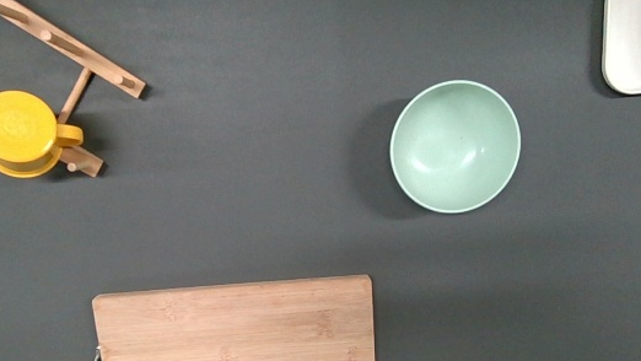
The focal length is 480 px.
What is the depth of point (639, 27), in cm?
51.4
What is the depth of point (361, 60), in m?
0.52
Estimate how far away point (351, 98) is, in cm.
53.2
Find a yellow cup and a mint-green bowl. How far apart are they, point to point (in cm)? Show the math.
Yellow cup: pixel (23, 140), depth: about 43.8 cm
Mint-green bowl: pixel (454, 140), depth: about 53.1 cm
Offset in the image plane: about 43.3 cm
Depth offset = 53.1 - 43.8 = 9.3 cm
Straight-line distance = sqrt(offset in the image plane^2 + depth offset^2) = sqrt(43.3^2 + 9.3^2) = 44.3 cm
